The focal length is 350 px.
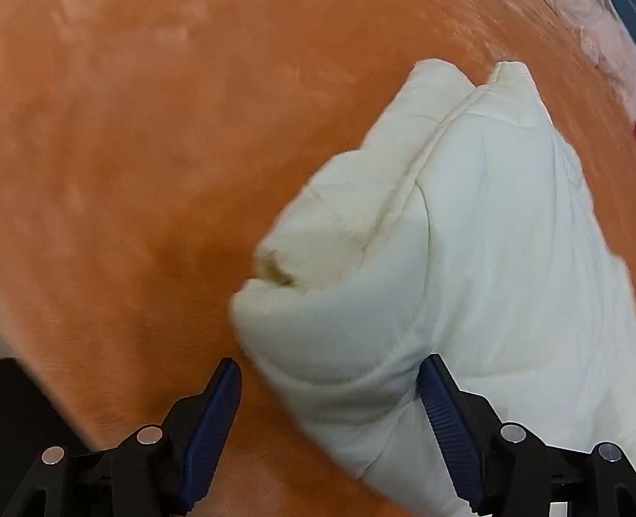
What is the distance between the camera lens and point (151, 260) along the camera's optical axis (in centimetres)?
12.0

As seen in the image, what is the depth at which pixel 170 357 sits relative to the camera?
0.371ft

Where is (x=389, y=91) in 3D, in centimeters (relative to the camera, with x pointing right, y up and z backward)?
(4.5, 10.9, -20.9)

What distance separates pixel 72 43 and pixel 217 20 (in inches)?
3.23

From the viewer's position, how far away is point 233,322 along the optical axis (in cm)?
12.7

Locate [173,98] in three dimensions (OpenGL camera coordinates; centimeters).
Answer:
(-6.6, 7.3, -14.0)

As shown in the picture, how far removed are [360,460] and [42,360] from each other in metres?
0.123

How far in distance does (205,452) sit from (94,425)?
54mm

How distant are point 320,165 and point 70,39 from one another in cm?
15.2

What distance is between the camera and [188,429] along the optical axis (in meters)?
0.076

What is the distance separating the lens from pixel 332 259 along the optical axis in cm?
11.7

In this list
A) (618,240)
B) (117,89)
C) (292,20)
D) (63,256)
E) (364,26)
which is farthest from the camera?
(618,240)

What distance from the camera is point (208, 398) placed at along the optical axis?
8.9 cm

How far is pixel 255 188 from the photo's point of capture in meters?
0.147

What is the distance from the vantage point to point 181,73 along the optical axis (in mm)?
145

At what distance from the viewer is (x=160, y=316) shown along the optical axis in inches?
4.55

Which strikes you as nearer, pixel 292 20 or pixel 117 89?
pixel 117 89

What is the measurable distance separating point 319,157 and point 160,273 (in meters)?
0.092

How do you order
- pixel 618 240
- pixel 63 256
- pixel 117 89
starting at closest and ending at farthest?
pixel 63 256, pixel 117 89, pixel 618 240

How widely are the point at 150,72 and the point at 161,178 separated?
0.195 feet

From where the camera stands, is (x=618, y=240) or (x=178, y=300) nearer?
(x=178, y=300)

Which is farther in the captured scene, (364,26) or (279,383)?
(364,26)

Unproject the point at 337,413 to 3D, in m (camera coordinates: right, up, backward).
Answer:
(0.006, -0.053, -0.114)
